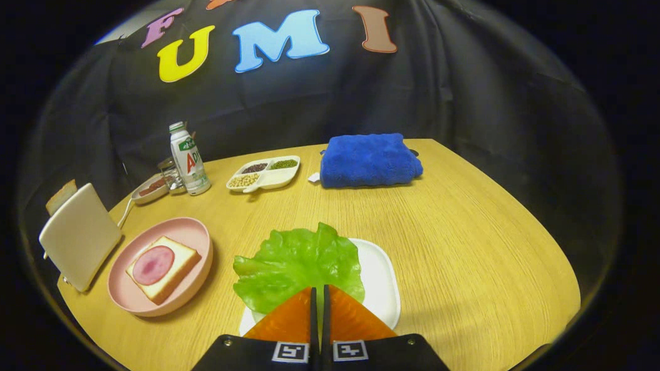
[request] depth of the spot at pixel x=332, y=309
[reply] 0.100 m
[request] Would you say the spot at pixel x=225, y=64 lies more than 0.2 m from where the camera is? Answer yes or no.
[reply] yes
[request] Please report the distance between the lens and the spot at pixel x=399, y=120.
[reply] 0.740 m
[request] Give the depth of the spot at pixel x=436, y=91 relative to the camera.
[reply] 0.641 m
[request] What depth would a depth sensor at the camera report for the spot at pixel x=310, y=140?
[reply] 0.769 m
[request] camera to the spot at pixel x=253, y=124 distance pls
[reply] 0.719 m
[request] Can you estimate how far the spot at pixel x=225, y=64 is from the spot at pixel x=436, y=91?
[reply] 0.815 m
